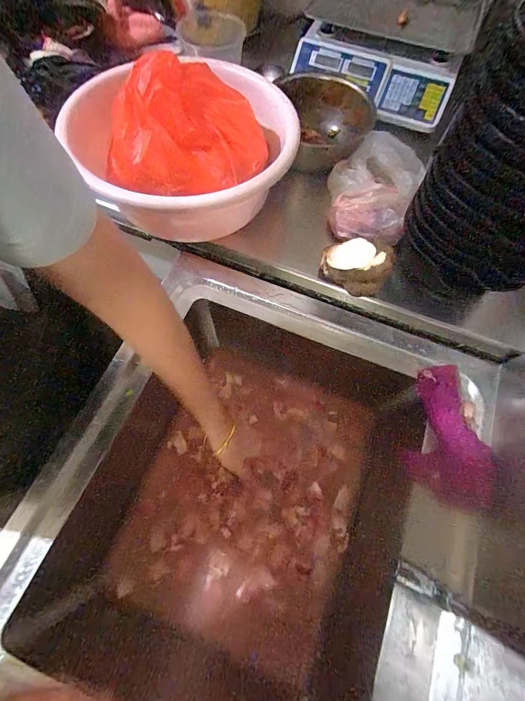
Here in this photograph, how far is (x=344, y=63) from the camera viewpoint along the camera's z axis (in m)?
0.688

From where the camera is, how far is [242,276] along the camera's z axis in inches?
21.79

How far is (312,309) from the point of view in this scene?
1.763 ft

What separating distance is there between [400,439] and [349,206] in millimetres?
406

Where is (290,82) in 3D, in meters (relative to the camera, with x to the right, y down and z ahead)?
(0.057, -0.554, 0.650)

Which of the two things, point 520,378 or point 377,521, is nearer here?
point 520,378

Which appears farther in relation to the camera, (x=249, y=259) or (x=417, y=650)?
(x=249, y=259)

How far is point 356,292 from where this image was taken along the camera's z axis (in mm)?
486

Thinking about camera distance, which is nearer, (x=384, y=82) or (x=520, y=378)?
(x=520, y=378)

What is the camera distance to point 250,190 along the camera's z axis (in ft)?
1.759

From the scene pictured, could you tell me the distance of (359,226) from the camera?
0.511 meters

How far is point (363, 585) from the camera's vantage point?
530mm

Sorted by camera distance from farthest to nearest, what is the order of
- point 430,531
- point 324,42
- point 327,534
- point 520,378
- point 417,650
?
1. point 324,42
2. point 327,534
3. point 430,531
4. point 520,378
5. point 417,650

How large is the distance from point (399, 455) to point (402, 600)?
218 millimetres

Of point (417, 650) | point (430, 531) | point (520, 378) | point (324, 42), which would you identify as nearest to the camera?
point (417, 650)

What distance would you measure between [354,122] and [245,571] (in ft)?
3.128

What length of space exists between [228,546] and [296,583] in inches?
5.42

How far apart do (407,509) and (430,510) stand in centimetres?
3.6

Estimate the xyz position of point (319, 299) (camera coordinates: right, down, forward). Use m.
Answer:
(0.098, -0.087, 0.535)

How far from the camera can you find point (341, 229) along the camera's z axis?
53.1cm

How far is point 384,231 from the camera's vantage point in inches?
19.62

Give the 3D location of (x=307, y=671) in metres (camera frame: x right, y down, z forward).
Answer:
(0.070, 0.496, 0.480)

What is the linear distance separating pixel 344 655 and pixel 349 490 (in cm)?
23.9
